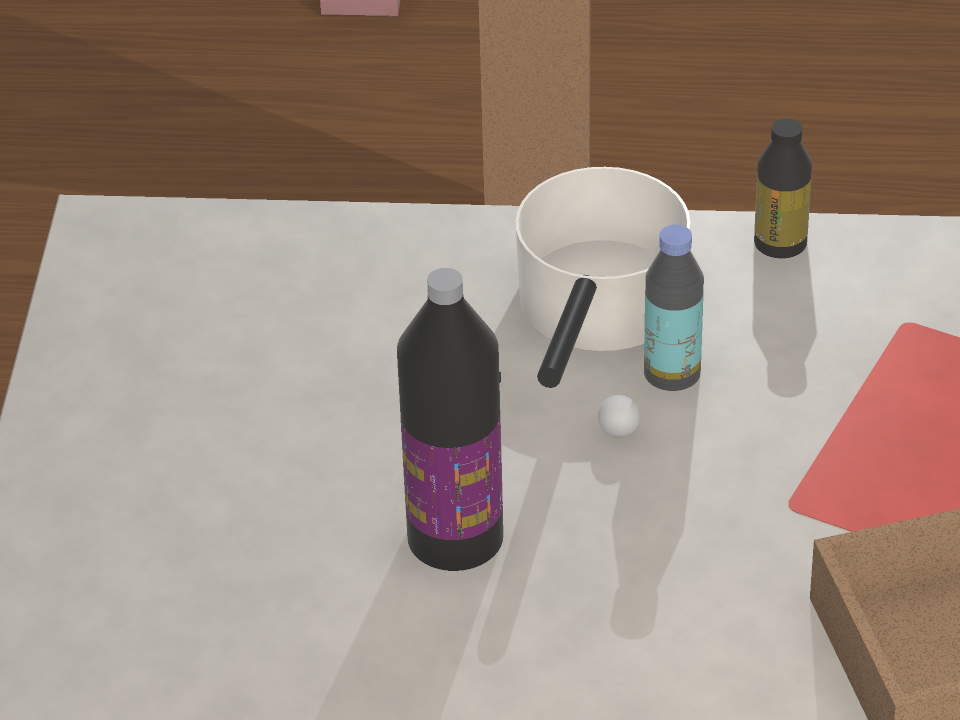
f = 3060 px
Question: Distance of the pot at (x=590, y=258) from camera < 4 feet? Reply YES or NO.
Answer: NO

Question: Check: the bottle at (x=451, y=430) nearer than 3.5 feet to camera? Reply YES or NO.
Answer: NO

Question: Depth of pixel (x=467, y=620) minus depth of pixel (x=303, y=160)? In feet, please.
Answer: approximately -5.6 feet

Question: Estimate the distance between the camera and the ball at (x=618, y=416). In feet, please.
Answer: approximately 9.4 feet

